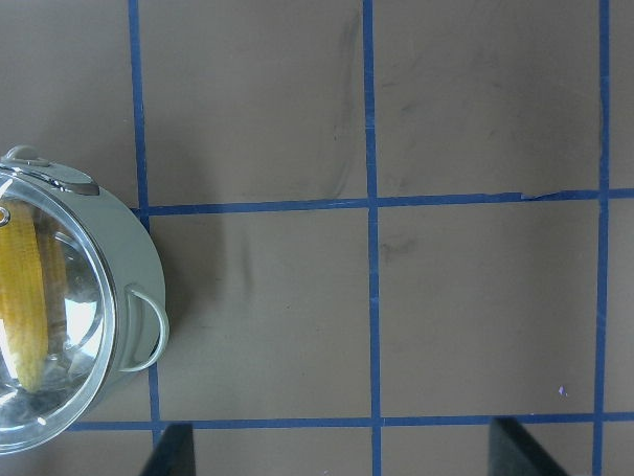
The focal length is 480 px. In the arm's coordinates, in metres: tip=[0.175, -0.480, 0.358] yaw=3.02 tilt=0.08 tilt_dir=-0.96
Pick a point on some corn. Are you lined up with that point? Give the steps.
Corn: pixel (12, 303)
Where the gripper would land: (331, 293)
Error right in the image ≈ -0.291 m
Error up in the image ≈ 0.005 m (measured in the arm's xy plane; from this camera angle, the point appears below the landing spot)
Image right, in the arm's axes = (cos(yaw), sin(yaw)) = (cos(3.02), sin(3.02)) = (-0.993, 0.121)
Image up, in the arm's axes = (-sin(yaw), cos(yaw)) = (-0.121, -0.993)
Move = error right × image right + error up × image up = -0.291 × (-0.993, 0.121) + 0.005 × (-0.121, -0.993) = (0.288, -0.040) m
New position = tip + move = (0.175, -0.480) + (0.288, -0.040) = (0.463, -0.520) m
Distance to move = √(0.288² + (-0.040)²) = 0.291 m
Lined up (within 0.02 m)? 0.291 ≥ 0.02, so no
